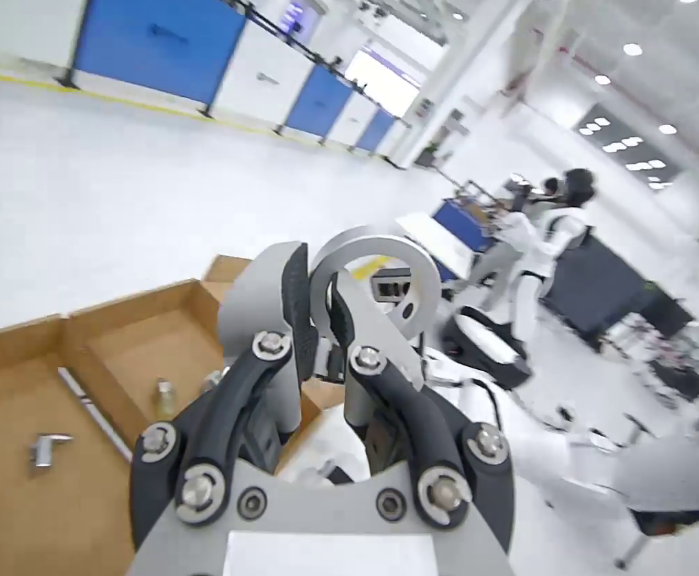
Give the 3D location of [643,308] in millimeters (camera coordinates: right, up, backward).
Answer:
(4500, -321, -5181)

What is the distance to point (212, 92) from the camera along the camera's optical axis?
3.144 m

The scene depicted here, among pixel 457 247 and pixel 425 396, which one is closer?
pixel 425 396

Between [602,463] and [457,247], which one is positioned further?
[457,247]

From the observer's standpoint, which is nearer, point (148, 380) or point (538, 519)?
point (148, 380)

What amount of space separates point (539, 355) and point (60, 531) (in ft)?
14.337

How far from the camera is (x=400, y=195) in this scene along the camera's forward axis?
18.524 ft

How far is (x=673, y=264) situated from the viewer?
5895 millimetres

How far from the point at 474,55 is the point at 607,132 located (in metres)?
3.205

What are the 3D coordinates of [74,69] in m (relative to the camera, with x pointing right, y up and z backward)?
(-2.008, 1.607, -2.079)

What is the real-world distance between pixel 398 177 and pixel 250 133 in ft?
11.823

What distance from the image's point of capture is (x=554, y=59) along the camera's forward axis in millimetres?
6579

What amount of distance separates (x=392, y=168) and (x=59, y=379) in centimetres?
716.4

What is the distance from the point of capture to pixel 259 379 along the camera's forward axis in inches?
3.32

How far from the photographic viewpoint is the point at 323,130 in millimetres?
5003

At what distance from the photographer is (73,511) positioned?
0.300 meters

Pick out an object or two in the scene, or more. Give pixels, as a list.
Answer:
- metal ring [370,245]

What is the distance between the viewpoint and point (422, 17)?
228.69 inches
